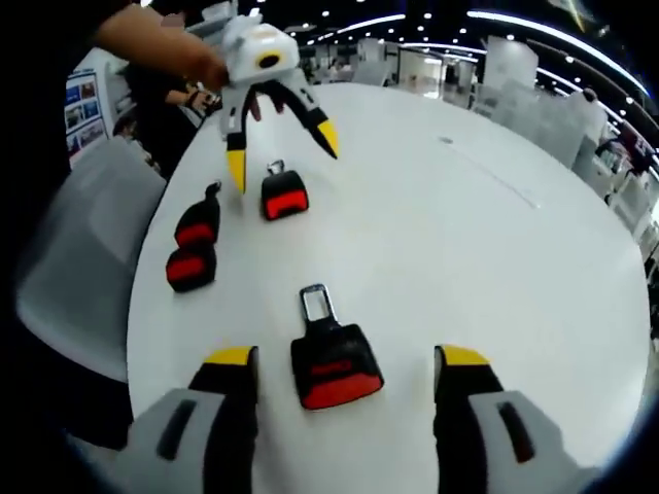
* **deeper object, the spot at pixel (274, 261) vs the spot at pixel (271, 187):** spot at pixel (271, 187)
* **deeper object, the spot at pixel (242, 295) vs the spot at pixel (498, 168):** spot at pixel (498, 168)
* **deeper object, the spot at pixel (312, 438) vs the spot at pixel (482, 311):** spot at pixel (482, 311)
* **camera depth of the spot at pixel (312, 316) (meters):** 0.161
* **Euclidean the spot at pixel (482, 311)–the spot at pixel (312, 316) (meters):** 0.143
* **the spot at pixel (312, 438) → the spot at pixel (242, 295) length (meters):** 0.129
